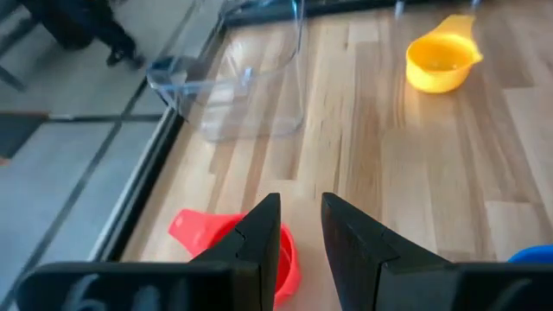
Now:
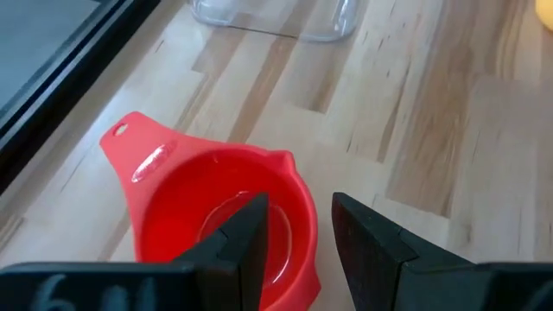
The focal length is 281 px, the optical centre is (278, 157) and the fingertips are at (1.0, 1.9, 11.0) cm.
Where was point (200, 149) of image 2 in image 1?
[224, 221]
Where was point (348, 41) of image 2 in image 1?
[301, 129]
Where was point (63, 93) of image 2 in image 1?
[135, 208]
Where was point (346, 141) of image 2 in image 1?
[311, 194]
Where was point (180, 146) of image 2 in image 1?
[214, 222]
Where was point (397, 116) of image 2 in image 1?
[340, 169]
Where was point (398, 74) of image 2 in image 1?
[336, 143]
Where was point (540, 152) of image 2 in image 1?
[429, 171]
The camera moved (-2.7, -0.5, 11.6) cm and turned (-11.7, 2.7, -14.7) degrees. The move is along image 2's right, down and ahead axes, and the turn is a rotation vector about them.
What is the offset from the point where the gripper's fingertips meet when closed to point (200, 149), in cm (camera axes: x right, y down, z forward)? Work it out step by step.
Same point in image 1: (224, 221)
Lens distortion: small
Corrected for the turn = (224, 221) rotated by (11.7, -2.7, 14.7) degrees = (204, 146)
Shift in x = 204 - 200 = 4 px, too small to triangulate
Estimated depth ≈ 13.7 cm
Right of the camera = (x - centre x) × depth / focal length = (200 - 278) × 13.7 / 281 = -3.8 cm
Down from the camera = (y - centre y) × depth / focal length = (149 - 157) × 13.7 / 281 = -0.4 cm
From the fingertips = (right, down, depth) - fingertips = (-3.8, -0.4, 13.7) - (1.0, 1.9, 11.0) = (-4.8, -2.3, 2.7) cm
Is that point where the fingertips would close? no
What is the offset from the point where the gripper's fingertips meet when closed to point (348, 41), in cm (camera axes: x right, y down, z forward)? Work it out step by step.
Same point in image 1: (301, 129)
Lens distortion: small
Corrected for the turn = (301, 129) rotated by (11.7, -2.7, 14.7) degrees = (303, 75)
Shift in x = 303 - 348 = -45 px
Pixels from centre = 303 - 278 = 25 px
Depth = (focal length × move right - pixels from centre × move ahead) / shift = (281 × (-2.7) - 25 × 11.6) / (-45) = (-758.7 - 290) / (-45) = -1048.7 / (-45) = 23.3 cm
Right of the camera ≈ 5.9 cm
Down from the camera ≈ -9.8 cm
From the fingertips = (right, down, depth) - fingertips = (5.9, -9.8, 23.3) - (1.0, 1.9, 11.0) = (4.9, -11.7, 12.3) cm
Is that point where the fingertips would close? no
